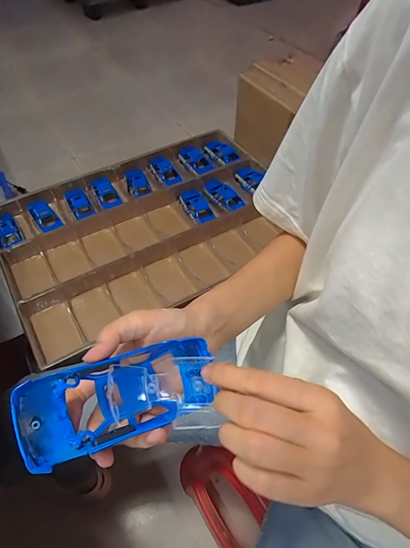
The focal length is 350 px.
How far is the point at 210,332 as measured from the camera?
0.28m

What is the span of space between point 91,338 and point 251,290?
0.42 meters

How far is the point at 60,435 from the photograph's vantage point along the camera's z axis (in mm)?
206

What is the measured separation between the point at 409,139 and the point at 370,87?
4.5 centimetres

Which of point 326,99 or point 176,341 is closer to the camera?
point 176,341

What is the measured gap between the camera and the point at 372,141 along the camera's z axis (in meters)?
0.25

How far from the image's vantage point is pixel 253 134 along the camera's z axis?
934mm

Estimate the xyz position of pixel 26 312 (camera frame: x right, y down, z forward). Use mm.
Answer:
(-342, 75, 633)

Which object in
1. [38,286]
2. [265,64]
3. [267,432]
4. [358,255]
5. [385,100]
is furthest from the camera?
[265,64]

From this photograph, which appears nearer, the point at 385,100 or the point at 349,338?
the point at 385,100

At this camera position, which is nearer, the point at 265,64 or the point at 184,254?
the point at 184,254

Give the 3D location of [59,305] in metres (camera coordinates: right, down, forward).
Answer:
(-0.290, 0.063, 0.664)

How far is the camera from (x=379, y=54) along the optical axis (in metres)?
0.24

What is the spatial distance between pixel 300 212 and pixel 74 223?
21.15 inches

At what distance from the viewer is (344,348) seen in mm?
295

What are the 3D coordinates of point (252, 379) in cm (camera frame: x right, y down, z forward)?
(2.5, 5.7, 18.7)

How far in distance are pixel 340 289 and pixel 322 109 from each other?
139mm

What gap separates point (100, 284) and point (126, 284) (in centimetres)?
5.2

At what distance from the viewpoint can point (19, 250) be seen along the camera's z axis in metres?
0.70

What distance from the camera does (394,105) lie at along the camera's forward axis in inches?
9.23

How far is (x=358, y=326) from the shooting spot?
0.900ft

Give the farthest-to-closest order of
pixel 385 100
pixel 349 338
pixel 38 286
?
pixel 38 286
pixel 349 338
pixel 385 100

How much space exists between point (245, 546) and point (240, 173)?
0.88 meters
